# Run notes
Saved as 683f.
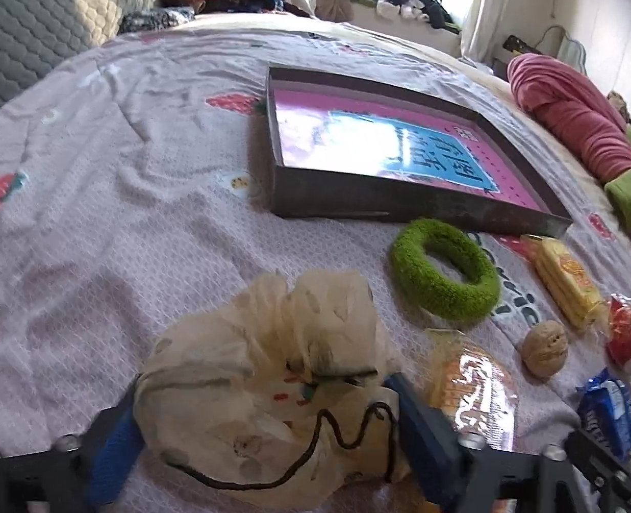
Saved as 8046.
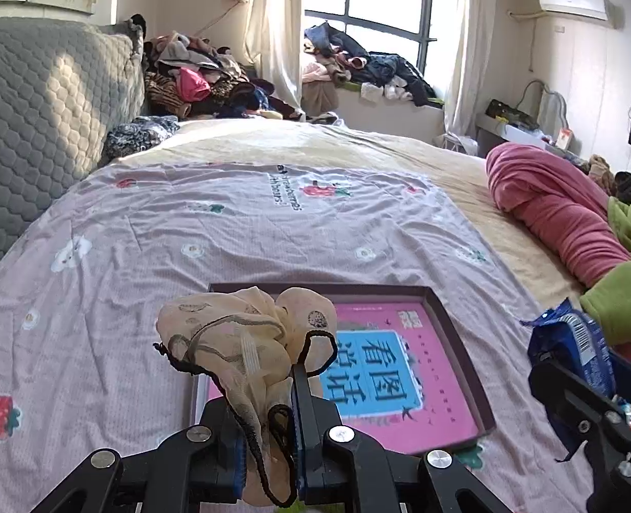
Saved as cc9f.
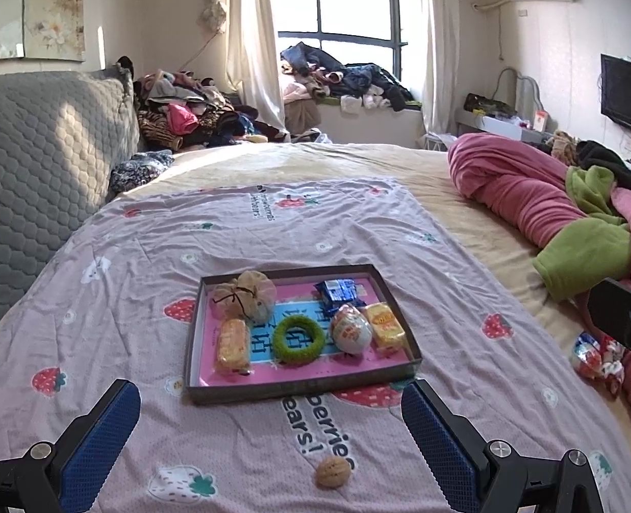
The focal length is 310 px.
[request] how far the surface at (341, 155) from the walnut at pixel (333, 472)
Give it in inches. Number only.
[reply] 52.4
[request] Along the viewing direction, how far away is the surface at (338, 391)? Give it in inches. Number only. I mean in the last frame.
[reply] 14.5
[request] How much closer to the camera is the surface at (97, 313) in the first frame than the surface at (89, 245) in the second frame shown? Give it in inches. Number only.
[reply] 12.3
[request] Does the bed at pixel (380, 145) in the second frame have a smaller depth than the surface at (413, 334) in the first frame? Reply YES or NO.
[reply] NO
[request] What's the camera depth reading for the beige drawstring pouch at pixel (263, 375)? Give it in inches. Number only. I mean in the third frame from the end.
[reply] 3.3
